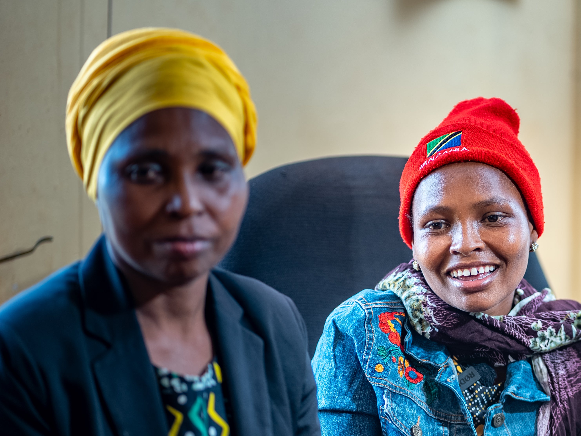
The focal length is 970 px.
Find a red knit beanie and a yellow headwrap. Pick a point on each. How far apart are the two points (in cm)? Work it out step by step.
Red knit beanie: pixel (473, 145), depth: about 136.5 cm
Yellow headwrap: pixel (150, 89), depth: about 96.6 cm
Difference in the image plane: about 34.5 cm
Depth difference = 136.5 - 96.6 = 39.9 cm
Total distance = sqrt(difference in the image plane^2 + depth difference^2) = sqrt(34.5^2 + 39.9^2) = 52.7 cm
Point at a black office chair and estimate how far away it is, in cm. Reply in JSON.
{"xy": [358, 248], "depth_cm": 169.3}
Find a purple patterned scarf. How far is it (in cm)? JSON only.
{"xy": [508, 346], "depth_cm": 140.2}
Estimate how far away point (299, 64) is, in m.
1.91
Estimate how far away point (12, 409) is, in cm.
94.3
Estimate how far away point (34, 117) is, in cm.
129.3
